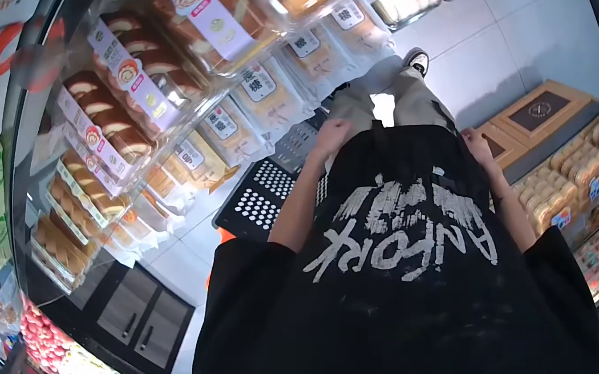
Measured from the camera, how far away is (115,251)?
0.798 meters

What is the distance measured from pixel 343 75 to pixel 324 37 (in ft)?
0.325

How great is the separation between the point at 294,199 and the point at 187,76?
273 millimetres

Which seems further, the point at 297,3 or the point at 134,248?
the point at 134,248

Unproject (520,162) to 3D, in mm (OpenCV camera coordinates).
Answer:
(843, -102, 791)

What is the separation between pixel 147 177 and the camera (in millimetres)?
756

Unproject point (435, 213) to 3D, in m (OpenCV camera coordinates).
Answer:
(0.148, 0.028, 0.271)

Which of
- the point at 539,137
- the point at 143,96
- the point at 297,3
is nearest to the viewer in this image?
the point at 297,3

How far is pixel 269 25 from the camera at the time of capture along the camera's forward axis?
0.243 metres

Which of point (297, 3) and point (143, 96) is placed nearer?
point (297, 3)

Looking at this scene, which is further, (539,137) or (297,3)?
(539,137)

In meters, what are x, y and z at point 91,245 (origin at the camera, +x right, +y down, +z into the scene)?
(-0.594, 0.162, 0.601)

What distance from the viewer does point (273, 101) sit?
0.522 m

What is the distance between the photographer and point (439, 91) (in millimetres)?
1105

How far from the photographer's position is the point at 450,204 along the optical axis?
0.961ft

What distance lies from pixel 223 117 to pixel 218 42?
31.8cm

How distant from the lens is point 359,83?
3.744ft

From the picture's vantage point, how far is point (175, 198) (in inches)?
30.36

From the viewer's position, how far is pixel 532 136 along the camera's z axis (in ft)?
2.591

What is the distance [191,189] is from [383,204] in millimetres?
618

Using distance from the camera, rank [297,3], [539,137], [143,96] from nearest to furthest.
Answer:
1. [297,3]
2. [143,96]
3. [539,137]

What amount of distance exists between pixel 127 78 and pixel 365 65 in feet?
1.565

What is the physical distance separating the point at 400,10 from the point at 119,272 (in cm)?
209.1
